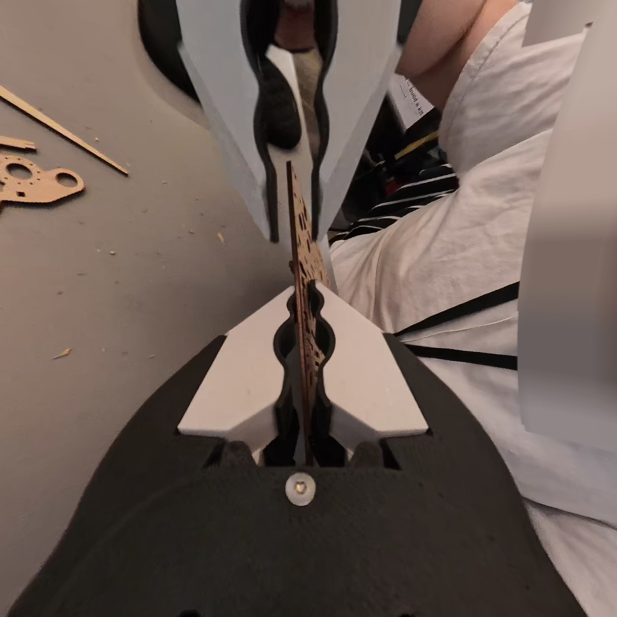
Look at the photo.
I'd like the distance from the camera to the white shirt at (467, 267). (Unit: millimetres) Its depth is about 287 mm.
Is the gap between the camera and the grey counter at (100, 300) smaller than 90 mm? No.
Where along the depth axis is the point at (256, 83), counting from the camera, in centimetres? About 8.0 cm.
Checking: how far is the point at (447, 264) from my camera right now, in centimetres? It's roughly 29.8 cm from the lens.
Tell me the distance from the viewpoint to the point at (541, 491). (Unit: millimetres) Its depth is about 239 mm.
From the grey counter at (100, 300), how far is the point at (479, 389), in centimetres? About 34.1 cm.
